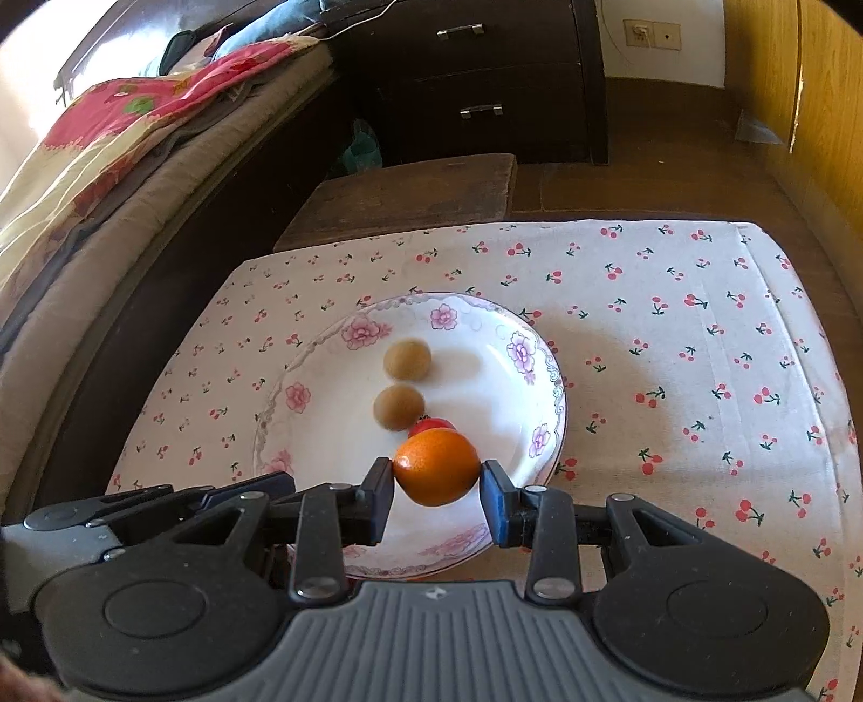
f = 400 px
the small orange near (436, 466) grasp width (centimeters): 2.9
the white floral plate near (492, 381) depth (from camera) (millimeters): 242
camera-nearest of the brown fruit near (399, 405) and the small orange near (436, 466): small orange
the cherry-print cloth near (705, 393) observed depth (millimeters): 203
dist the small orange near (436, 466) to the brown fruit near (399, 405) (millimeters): 96
